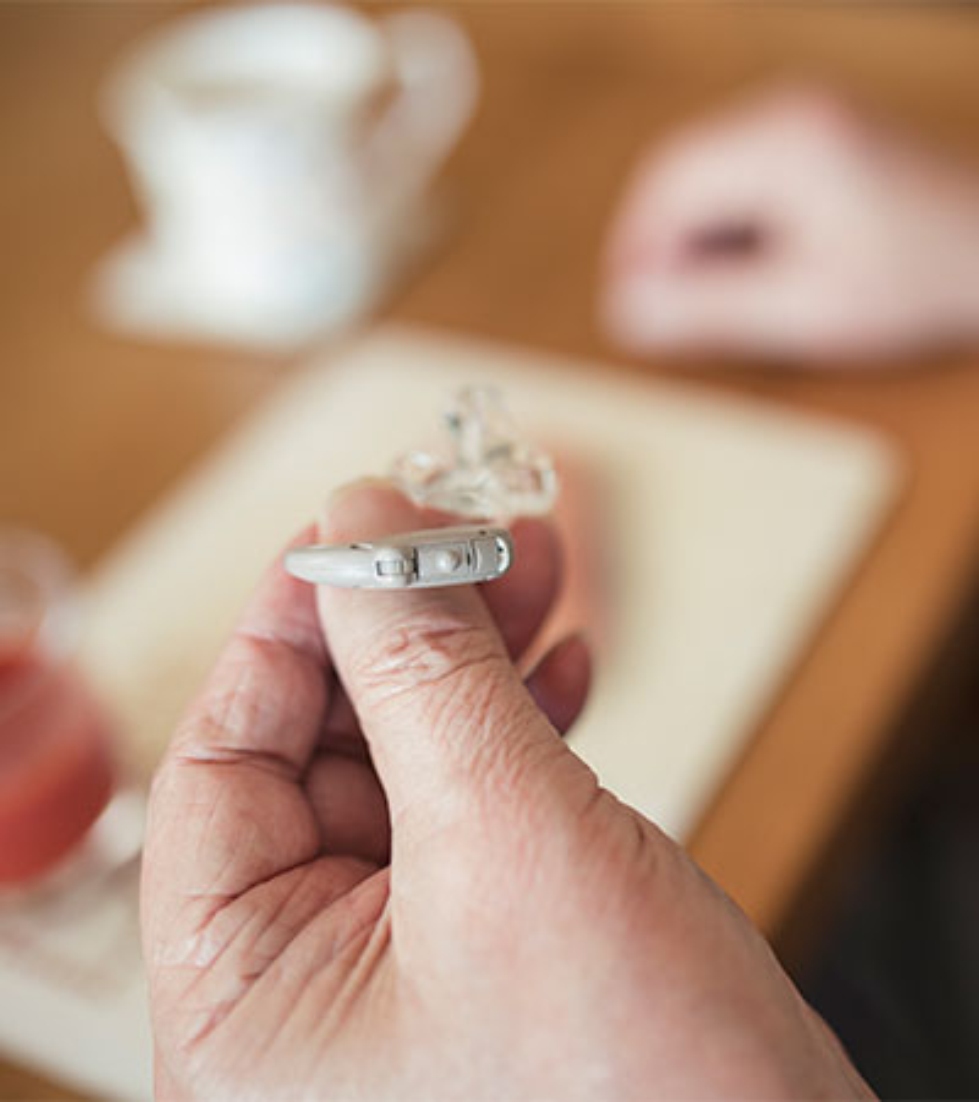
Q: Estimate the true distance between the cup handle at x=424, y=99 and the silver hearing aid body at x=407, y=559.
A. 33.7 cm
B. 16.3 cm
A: A
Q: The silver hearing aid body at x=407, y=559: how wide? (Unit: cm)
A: 0.7 cm
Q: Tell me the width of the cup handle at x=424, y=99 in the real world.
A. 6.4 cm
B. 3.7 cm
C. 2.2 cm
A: C
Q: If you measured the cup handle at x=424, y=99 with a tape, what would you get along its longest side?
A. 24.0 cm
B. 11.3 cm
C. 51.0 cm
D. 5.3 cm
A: D
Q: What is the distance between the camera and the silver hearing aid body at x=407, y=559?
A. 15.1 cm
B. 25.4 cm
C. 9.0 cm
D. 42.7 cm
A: B
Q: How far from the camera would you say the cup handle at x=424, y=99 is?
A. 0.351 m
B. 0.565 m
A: B
